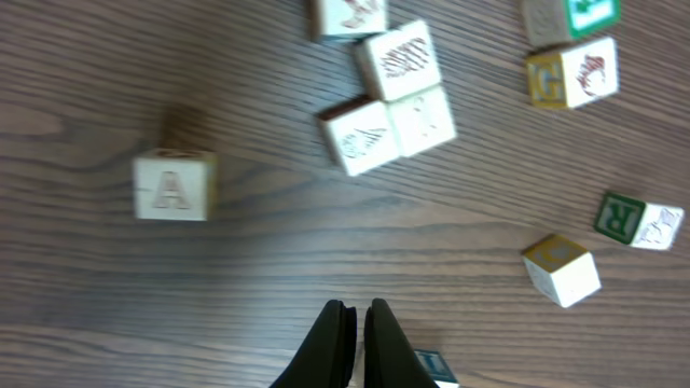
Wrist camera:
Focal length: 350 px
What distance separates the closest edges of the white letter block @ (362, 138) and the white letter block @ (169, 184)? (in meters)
Roughly 0.06 m.
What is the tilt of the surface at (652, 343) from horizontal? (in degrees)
Roughly 0°.
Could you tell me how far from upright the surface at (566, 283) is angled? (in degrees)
Roughly 90°.
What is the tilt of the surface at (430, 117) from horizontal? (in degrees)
Roughly 1°.
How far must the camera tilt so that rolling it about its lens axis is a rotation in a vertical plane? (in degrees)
Roughly 71°.
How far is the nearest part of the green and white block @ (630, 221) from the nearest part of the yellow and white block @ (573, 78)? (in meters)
Roughly 0.08 m.
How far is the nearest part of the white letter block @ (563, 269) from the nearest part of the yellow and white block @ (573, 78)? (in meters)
Roughly 0.09 m.
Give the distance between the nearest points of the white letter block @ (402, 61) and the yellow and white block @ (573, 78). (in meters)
Roughly 0.07 m.
